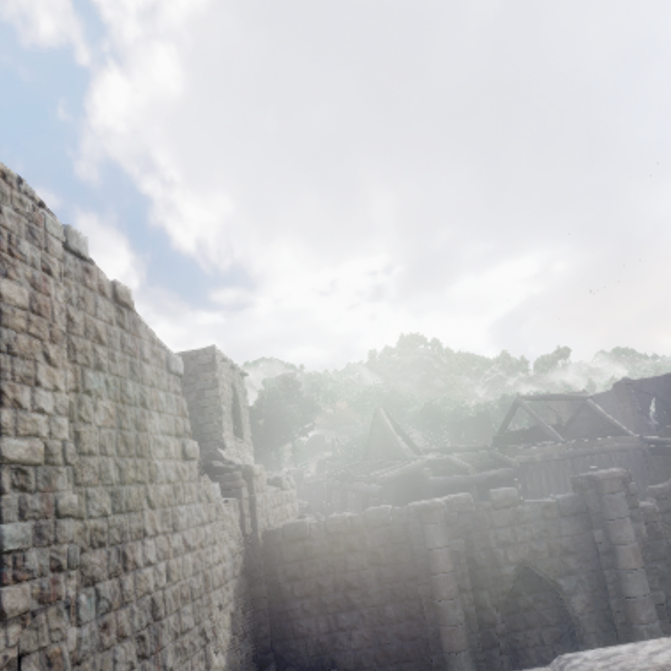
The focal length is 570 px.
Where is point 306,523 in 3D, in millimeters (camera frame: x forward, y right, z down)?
(15258, -724, 5128)

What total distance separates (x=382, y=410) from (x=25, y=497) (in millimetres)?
26625

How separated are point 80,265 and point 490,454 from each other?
2352 cm

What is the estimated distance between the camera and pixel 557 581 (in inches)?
545

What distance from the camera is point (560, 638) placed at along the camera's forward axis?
13.8m

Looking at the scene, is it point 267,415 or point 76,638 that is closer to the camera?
point 76,638

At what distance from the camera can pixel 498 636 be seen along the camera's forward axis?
13802mm

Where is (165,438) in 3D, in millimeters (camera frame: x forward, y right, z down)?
(11805, -3406, 2142)

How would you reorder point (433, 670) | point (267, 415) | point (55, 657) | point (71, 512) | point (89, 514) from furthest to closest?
point (267, 415) > point (433, 670) > point (89, 514) > point (71, 512) > point (55, 657)

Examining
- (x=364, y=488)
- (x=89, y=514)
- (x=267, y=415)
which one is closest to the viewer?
(x=89, y=514)

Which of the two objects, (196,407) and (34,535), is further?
(196,407)

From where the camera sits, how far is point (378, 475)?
91.1ft

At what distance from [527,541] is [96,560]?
34.0 feet

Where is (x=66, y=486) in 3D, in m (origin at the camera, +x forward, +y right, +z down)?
(7.80, -3.53, 2.03)

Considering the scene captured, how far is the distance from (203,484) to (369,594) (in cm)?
540

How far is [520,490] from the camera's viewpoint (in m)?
26.2

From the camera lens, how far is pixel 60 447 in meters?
7.85

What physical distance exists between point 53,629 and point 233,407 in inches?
959

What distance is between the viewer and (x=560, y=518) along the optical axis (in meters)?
14.2

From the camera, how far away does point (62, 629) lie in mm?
7163

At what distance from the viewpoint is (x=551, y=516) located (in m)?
14.3

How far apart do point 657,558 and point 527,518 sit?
338 centimetres
